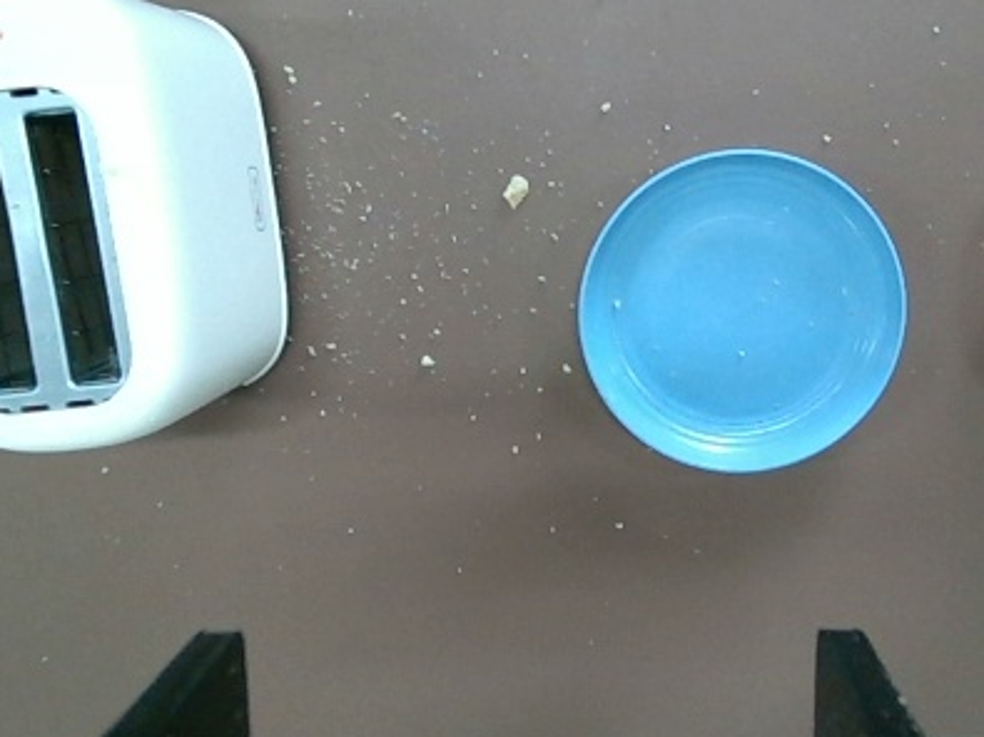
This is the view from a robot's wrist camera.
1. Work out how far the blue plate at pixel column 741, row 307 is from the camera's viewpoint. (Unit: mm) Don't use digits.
five hundred ninety-eight millimetres
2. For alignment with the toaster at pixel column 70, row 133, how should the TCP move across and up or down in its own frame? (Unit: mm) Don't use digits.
left by two hundred thirty-eight millimetres, then up by one hundred nine millimetres
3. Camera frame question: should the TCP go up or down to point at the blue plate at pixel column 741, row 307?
up
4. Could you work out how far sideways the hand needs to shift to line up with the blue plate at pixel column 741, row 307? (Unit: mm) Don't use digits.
right by ninety-nine millimetres
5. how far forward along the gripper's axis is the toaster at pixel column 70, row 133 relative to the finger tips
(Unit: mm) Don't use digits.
two hundred ninety-eight millimetres
